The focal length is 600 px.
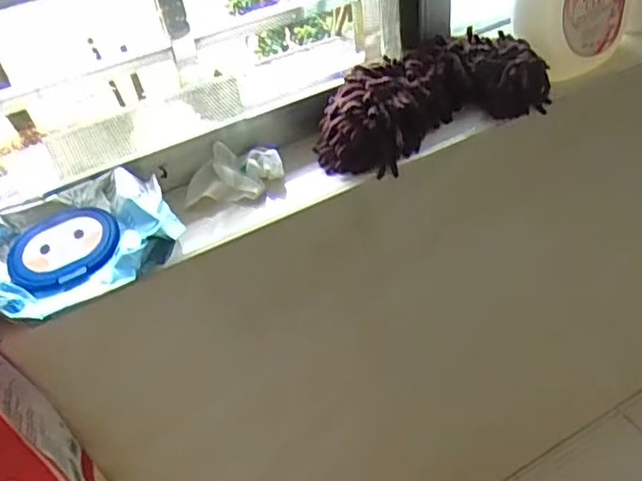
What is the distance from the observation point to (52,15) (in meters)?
0.793

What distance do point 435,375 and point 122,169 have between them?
36.15 inches

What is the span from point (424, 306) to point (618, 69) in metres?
0.529

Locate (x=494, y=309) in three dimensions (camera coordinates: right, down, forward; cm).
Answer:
(34.9, 13.9, 120.0)

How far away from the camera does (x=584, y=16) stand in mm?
649

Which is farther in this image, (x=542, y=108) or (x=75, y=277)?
(x=542, y=108)

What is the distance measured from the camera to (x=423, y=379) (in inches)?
50.27

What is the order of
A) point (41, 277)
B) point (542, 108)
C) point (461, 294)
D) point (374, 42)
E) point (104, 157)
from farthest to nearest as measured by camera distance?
point (461, 294) → point (374, 42) → point (542, 108) → point (104, 157) → point (41, 277)

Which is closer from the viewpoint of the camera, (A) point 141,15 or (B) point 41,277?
(B) point 41,277

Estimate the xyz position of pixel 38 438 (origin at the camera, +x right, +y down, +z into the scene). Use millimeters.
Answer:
(-248, 174, 531)

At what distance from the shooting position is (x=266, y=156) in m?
0.644

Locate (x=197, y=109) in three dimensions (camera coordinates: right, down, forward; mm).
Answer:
(-129, -137, 629)

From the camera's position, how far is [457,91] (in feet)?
2.193

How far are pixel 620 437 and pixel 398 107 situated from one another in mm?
1160

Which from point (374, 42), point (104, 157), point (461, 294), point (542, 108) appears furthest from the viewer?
point (461, 294)

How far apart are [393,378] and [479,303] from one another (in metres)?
0.245

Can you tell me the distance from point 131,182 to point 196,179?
77 millimetres

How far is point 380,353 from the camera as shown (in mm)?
1190

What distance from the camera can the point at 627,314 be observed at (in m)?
1.361

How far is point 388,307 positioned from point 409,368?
229mm

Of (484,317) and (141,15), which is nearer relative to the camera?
(141,15)

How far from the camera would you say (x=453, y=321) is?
46.69 inches

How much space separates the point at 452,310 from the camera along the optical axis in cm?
114.7
